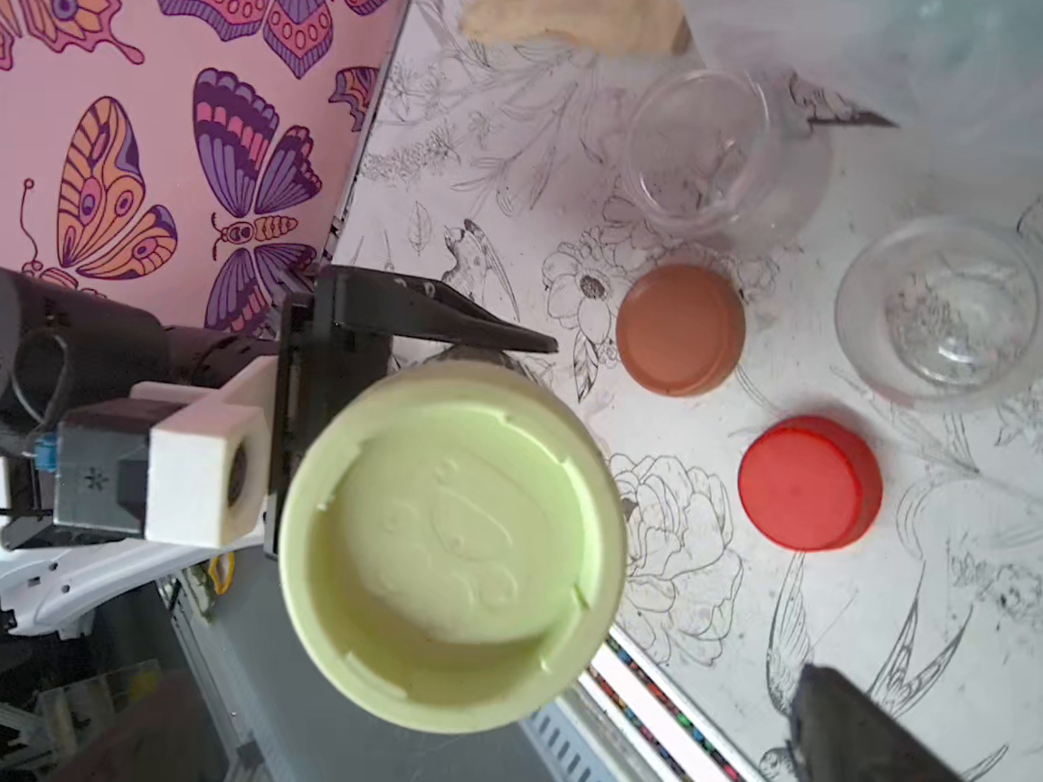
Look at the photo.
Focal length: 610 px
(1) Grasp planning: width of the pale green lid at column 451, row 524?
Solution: 79 millimeters
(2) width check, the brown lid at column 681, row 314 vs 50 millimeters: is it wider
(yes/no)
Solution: yes
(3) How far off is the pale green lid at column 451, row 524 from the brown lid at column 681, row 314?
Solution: 286 millimeters
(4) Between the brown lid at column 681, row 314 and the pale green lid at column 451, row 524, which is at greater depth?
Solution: the brown lid
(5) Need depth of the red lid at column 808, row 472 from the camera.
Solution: 335 millimeters
